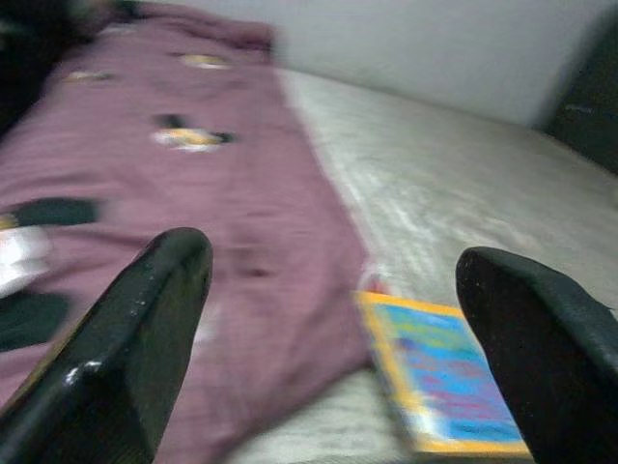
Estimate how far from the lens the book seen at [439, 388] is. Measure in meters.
Relative to the camera, the book seen at [439, 388] sits at a depth of 0.38 meters.
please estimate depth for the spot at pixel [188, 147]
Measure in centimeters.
The spot at pixel [188, 147] lies at roughly 65 centimeters from the camera.
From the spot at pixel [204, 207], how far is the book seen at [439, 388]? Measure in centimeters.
The spot at pixel [204, 207] and the book seen at [439, 388] sit about 35 centimeters from each other.
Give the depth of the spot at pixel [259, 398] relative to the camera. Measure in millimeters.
The range from the camera to the spot at pixel [259, 398] is 295 millimeters.
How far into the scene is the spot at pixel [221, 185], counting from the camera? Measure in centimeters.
The distance between the lens and the spot at pixel [221, 185] is 57 centimeters.
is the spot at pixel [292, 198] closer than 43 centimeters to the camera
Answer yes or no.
No.
